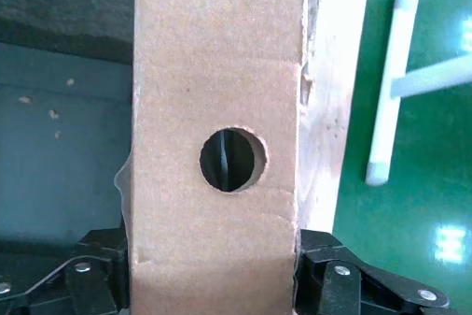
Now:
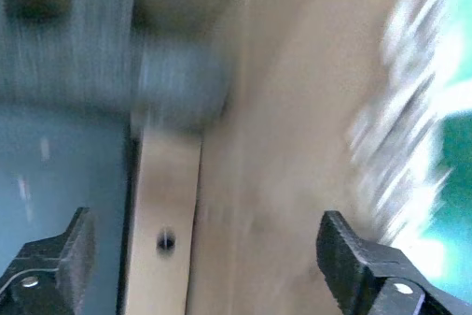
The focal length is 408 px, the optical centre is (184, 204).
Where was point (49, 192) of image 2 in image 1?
[74, 120]
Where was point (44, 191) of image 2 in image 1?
[70, 118]
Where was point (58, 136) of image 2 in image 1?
[82, 75]
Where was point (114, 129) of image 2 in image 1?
[126, 72]
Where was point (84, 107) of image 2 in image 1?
[103, 52]
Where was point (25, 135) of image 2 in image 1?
[57, 73]
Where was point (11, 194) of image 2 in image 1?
[45, 120]
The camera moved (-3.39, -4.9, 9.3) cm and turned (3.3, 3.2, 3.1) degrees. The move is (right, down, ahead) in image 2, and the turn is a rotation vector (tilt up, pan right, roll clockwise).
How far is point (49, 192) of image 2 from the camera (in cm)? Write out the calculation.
Match in image 1: (74, 120)
Lens distortion: small
Without the rotation = (74, 120) rotated by (-3.3, -3.2, -3.1) degrees = (47, 150)
Disparity in y = 150 - 192 = -42 px
Pixels from centre = 150 - 204 = -54 px
Depth = (focal length · move down - pixels from centre · move ahead) / disparity = (408 · (-4.9) - (-54) · 9.3) / (-42) = (-1999.2 - (-502.2)) / (-42) = -1497 / (-42) = 35.6 cm
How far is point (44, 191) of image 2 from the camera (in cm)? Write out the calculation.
Match in image 1: (70, 118)
Lens distortion: small
Without the rotation = (70, 118) rotated by (-3.3, -3.2, -3.1) degrees = (42, 148)
Disparity in y = 148 - 191 = -43 px
Pixels from centre = 148 - 204 = -56 px
Depth = (focal length · move down - pixels from centre · move ahead) / disparity = (408 · (-4.9) - (-56) · 9.3) / (-43) = (-1999.2 - (-520.8)) / (-43) = -1478.4 / (-43) = 34.4 cm
